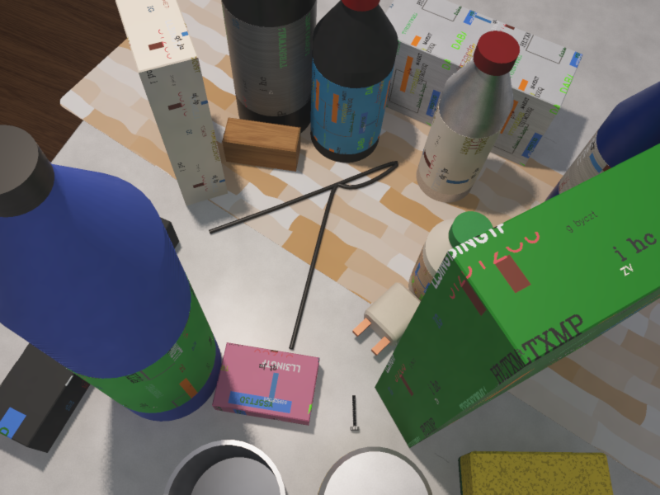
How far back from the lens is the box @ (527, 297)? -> Around 24 cm
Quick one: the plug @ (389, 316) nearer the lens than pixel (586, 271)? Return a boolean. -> False
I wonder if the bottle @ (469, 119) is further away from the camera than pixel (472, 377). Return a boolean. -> True
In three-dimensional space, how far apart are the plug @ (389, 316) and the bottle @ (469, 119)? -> Around 17 cm
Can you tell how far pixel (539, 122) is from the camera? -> Around 54 cm
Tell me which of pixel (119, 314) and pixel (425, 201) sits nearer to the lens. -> Pixel (119, 314)
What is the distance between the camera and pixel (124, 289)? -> Around 27 cm
